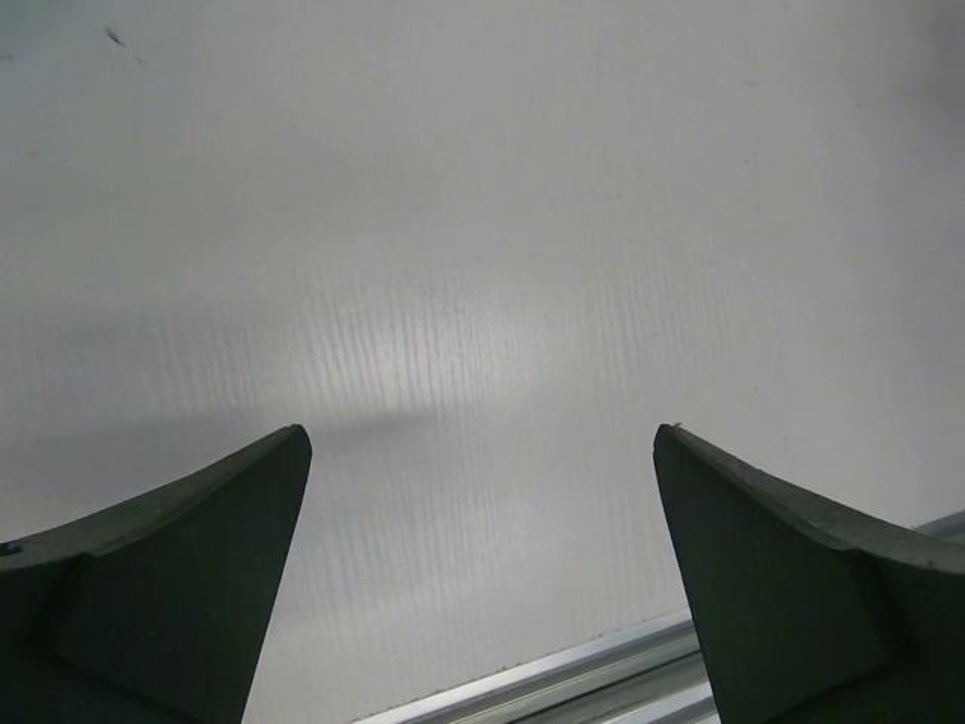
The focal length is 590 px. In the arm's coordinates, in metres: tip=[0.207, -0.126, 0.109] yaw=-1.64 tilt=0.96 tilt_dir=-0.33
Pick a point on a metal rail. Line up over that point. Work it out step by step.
Metal rail: at (603, 664)
Spot straight below the gripper: (396, 419)
Offset right in the picture ≈ 0.102 m
Offset up in the picture ≈ -0.120 m
Picture right, in the arm's axes = (cos(yaw), sin(yaw)) = (cos(-1.64), sin(-1.64)) = (-0.069, -0.998)
Picture up, in the arm's axes = (-sin(yaw), cos(yaw)) = (0.998, -0.069)
Move = offset right × picture right + offset up × picture up = 0.102 × (-0.069, -0.998) + (-0.120) × (0.998, -0.069) = (-0.127, -0.094) m
Target = tip + move = (0.207, -0.126) + (-0.127, -0.094) = (0.080, -0.220) m
Length of the move = √((-0.127)² + (-0.094)²) = 0.158 m
Lined up before the move (within 0.02 m)? 0.158 ≥ 0.02, so no
